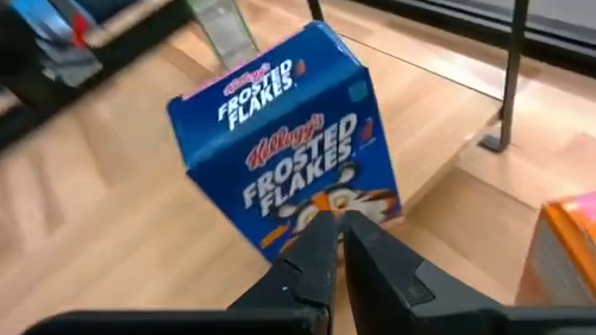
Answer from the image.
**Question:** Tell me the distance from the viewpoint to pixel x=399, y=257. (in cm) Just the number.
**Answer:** 7.7

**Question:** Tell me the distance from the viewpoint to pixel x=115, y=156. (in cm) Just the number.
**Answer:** 43.6

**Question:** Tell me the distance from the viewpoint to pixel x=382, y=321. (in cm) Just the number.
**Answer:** 7.1

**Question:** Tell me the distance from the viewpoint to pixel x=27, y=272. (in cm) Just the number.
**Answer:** 30.3

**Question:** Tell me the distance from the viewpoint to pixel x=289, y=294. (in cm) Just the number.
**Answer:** 6.4

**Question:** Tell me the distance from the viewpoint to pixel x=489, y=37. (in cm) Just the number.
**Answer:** 35.0

